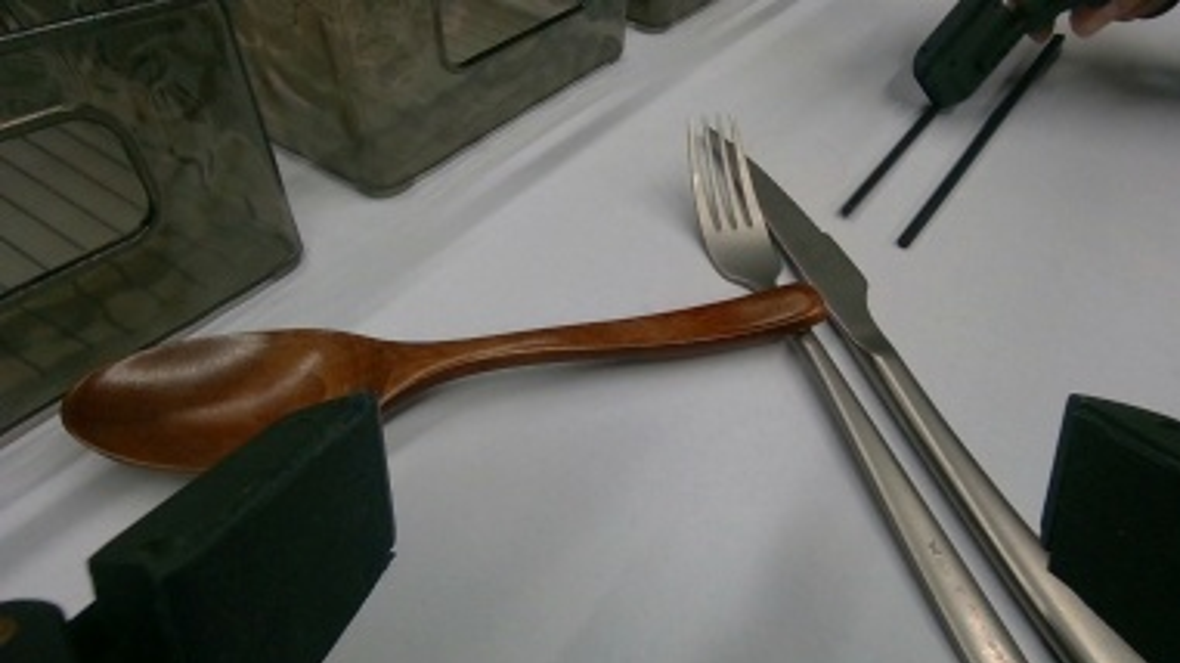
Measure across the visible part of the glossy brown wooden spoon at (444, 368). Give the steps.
Actual size ~ 18.3 cm
Edges: (63, 423), (823, 314)
Apparent size = sqrt((823 - 63)**2 + (423 - 314)**2) = 768 px
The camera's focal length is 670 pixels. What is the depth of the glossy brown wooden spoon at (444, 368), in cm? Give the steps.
Depth = focal length * actual size / apparent size = 670 * 18.3 / 768 = 16.0 cm
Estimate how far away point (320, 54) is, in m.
0.189
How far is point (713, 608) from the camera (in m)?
0.146
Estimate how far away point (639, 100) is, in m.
0.284
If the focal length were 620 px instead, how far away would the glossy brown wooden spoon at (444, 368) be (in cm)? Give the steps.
Depth = focal length * actual size / apparent size = 620 * 18.3 / 768 = 14.8 cm
